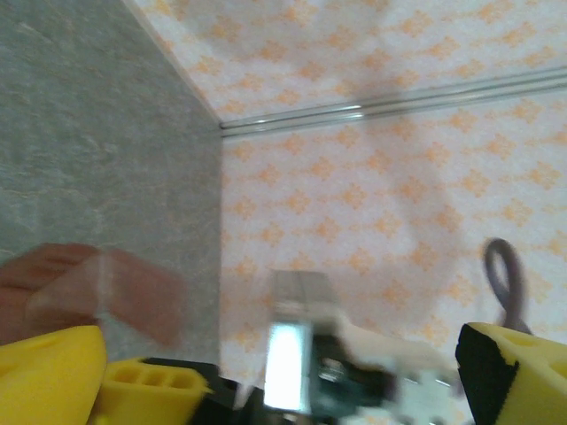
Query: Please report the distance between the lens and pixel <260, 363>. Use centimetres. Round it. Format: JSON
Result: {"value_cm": 71}
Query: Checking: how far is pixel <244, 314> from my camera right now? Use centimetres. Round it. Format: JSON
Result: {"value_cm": 74}
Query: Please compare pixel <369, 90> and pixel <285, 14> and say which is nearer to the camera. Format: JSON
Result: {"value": "pixel <285, 14>"}
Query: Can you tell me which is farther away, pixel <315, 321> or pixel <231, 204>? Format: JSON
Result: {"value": "pixel <231, 204>"}
